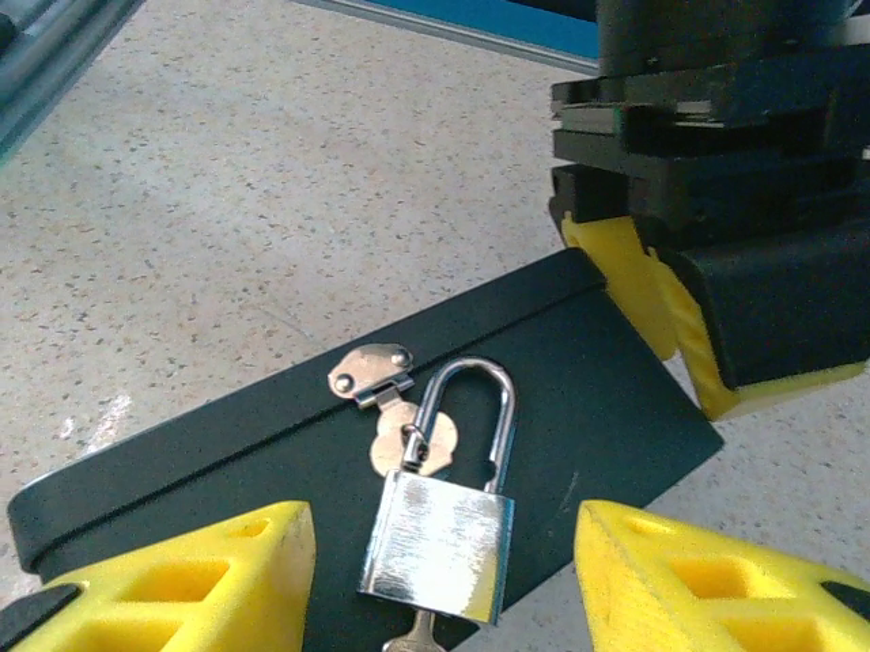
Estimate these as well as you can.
the padlock near (438, 537) sideways correction (mm; positive means right) ... -1
forward reach from the fingertips to the padlock near (438, 537) (mm) ... 15
the padlock near (438, 537) vert. offset from the tool axis, wrist cam (mm; count up as positive) ... -19
